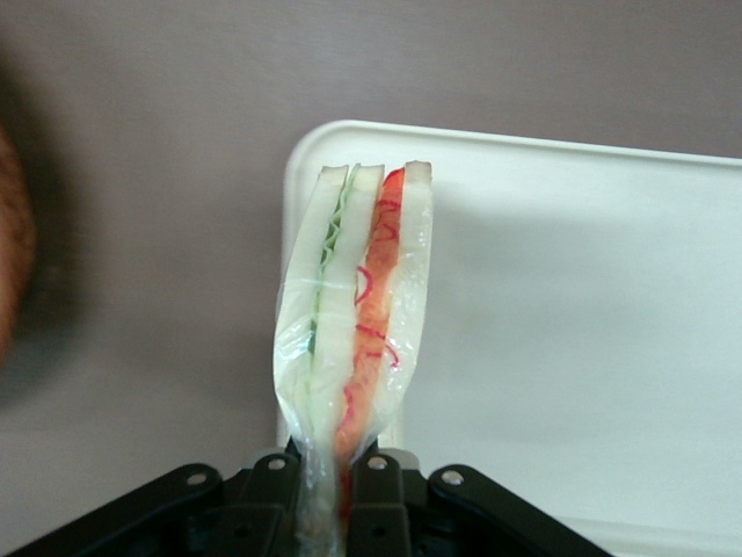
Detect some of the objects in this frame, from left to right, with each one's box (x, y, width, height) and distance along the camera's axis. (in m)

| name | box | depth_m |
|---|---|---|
| brown round object | [0, 126, 36, 236] | 0.222 |
| white plastic tray | [284, 121, 458, 436] | 0.273 |

